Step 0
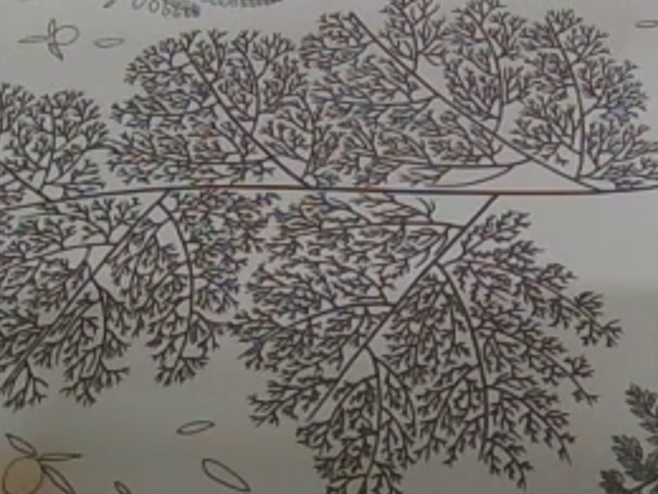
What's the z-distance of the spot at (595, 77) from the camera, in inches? 7.5 inches
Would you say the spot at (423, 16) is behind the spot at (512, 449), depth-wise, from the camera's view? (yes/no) Yes
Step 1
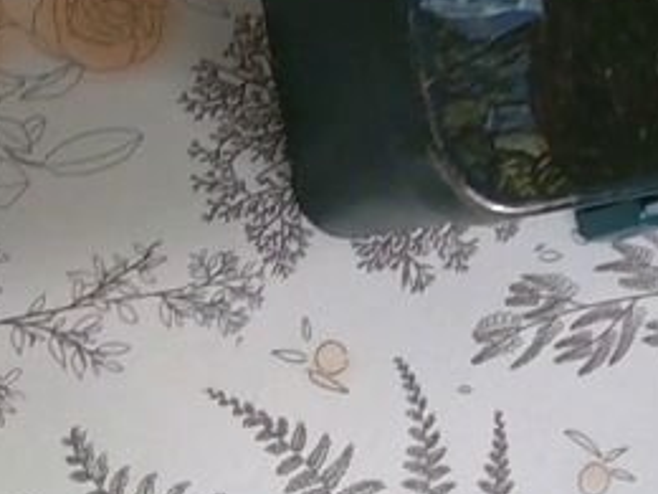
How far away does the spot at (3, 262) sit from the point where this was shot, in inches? 7.8 inches
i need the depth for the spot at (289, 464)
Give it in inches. 8.5 inches
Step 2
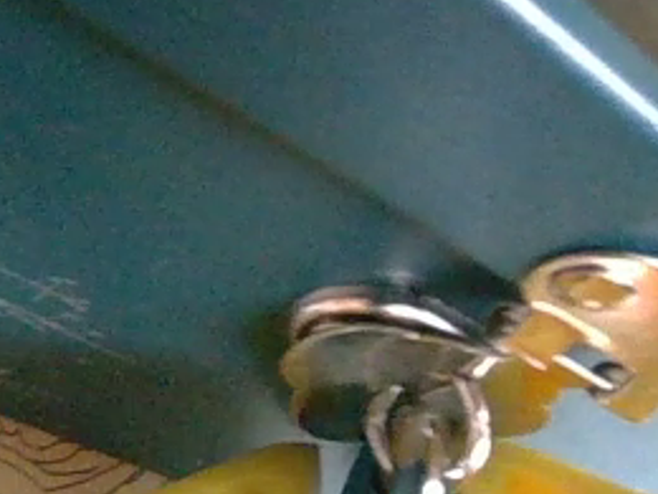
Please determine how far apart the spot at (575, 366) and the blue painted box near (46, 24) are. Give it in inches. 1.7 inches
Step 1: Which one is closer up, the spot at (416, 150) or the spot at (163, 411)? The spot at (416, 150)
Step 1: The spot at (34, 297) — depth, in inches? 7.9 inches
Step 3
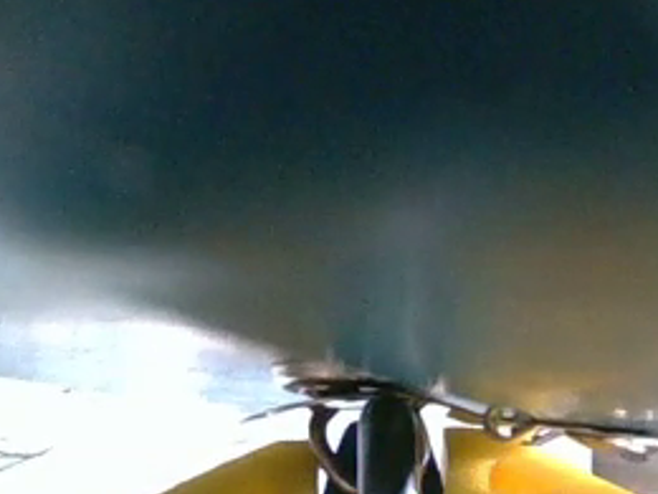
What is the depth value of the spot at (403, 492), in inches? 3.1 inches
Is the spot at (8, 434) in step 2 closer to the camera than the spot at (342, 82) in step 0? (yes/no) Yes
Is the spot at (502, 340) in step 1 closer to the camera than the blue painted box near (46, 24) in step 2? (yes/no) No
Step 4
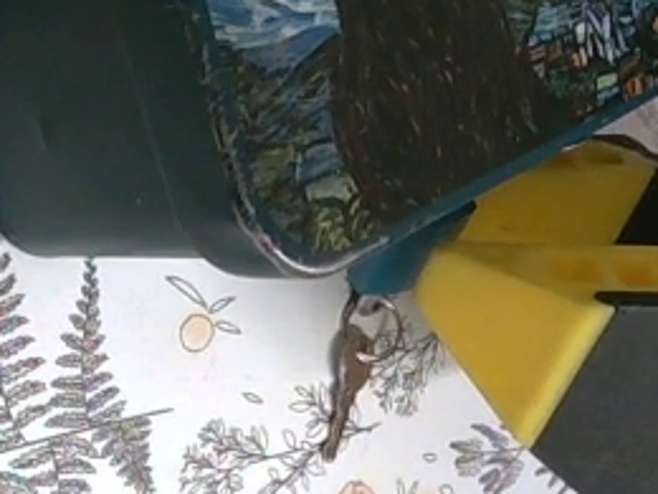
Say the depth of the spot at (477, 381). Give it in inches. 8.0 inches
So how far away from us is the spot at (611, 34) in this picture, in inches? 7.3 inches
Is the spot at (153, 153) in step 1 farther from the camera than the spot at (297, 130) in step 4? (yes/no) Yes
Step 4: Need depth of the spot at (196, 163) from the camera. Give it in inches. 5.0 inches
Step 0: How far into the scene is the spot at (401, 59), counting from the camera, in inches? 7.8 inches
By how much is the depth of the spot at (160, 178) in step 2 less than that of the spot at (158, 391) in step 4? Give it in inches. 5.6 inches
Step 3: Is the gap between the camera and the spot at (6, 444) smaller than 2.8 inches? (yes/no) No
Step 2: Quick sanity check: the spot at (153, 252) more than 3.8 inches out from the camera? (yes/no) No
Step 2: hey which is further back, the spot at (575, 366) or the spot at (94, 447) The spot at (94, 447)
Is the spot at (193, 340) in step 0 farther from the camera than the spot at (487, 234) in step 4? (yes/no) No
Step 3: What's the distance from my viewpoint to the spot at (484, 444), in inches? 3.5 inches
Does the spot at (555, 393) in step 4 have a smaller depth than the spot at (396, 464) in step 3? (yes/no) No
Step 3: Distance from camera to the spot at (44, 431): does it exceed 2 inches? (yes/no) Yes
